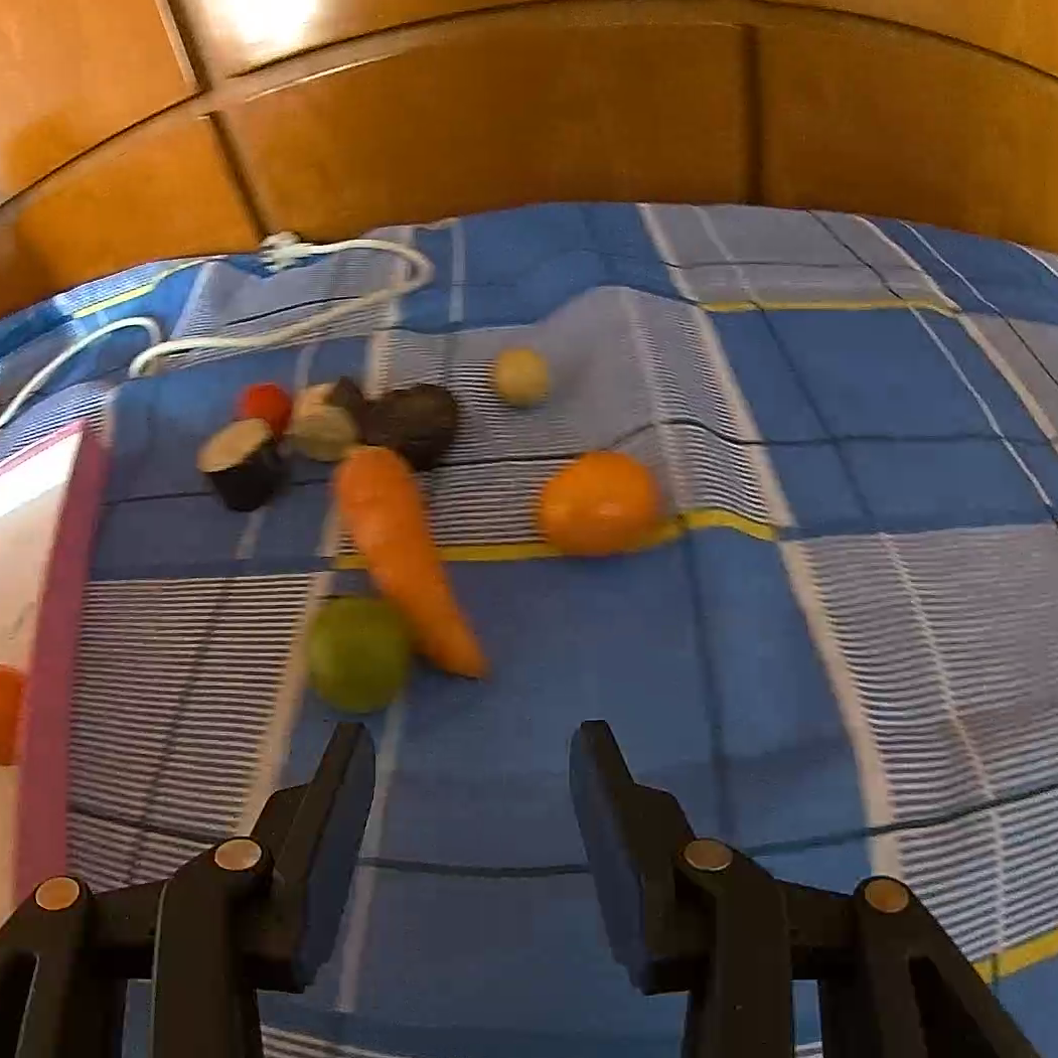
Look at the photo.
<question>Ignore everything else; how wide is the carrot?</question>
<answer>About 2.2 cm</answer>
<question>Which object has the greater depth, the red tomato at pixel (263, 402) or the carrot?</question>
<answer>The red tomato</answer>
